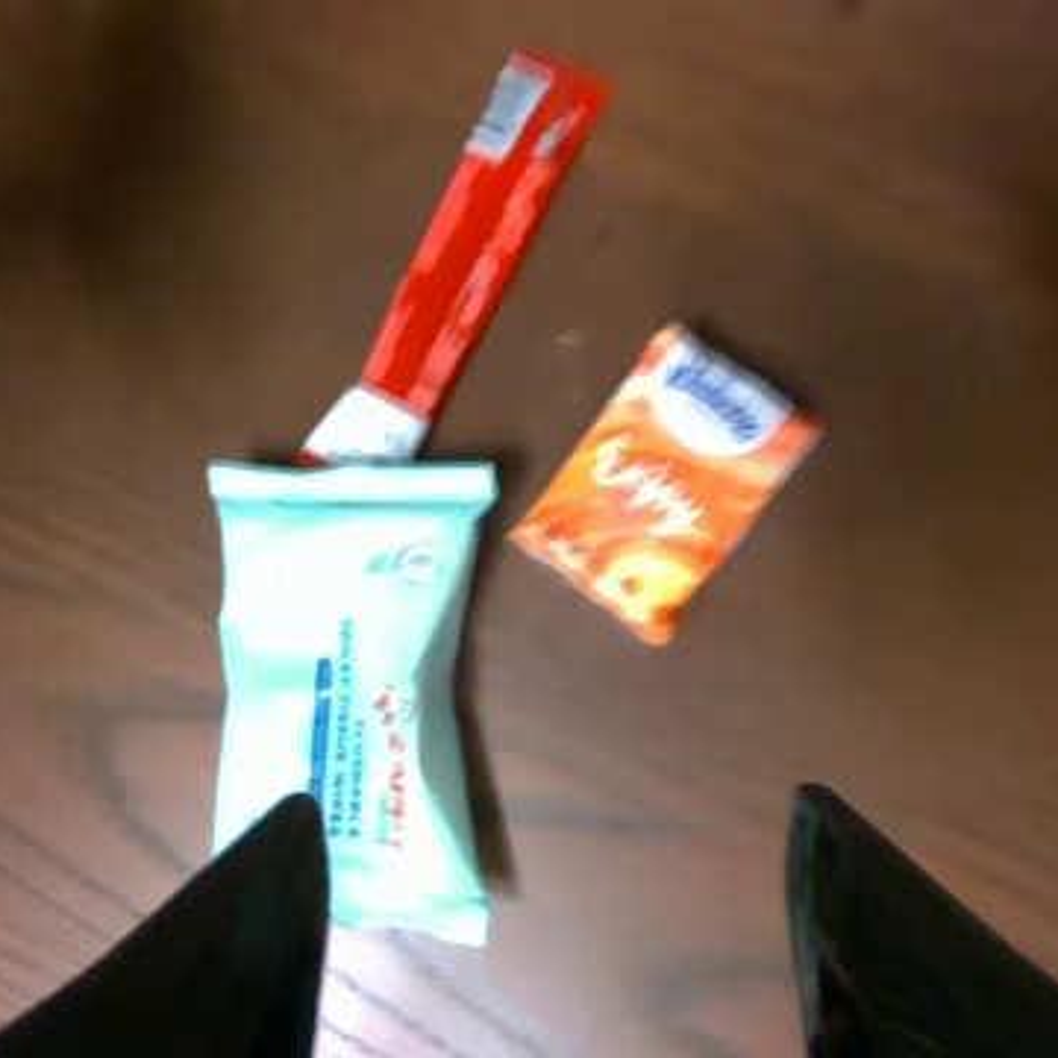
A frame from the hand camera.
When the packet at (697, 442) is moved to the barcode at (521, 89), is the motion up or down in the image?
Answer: Up.
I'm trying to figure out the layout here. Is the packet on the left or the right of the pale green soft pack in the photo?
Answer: Right.
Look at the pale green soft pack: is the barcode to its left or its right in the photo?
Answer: Right.
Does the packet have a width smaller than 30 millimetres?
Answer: No.
